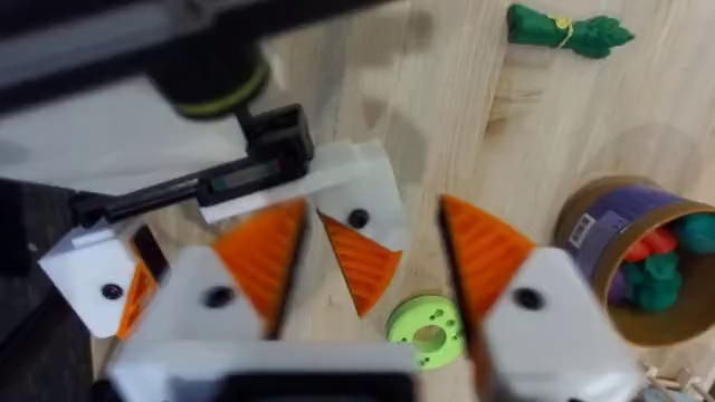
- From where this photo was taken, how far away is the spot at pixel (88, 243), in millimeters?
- 192 millimeters.
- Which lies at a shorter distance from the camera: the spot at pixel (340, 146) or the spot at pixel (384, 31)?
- The spot at pixel (340, 146).
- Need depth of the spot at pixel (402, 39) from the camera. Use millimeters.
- 342 millimeters.
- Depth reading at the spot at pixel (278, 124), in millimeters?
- 178 millimeters.
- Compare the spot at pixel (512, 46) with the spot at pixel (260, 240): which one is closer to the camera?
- The spot at pixel (260, 240).
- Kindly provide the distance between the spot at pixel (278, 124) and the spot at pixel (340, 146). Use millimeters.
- 31 millimeters.
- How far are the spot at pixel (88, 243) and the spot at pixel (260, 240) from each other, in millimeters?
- 93 millimeters.
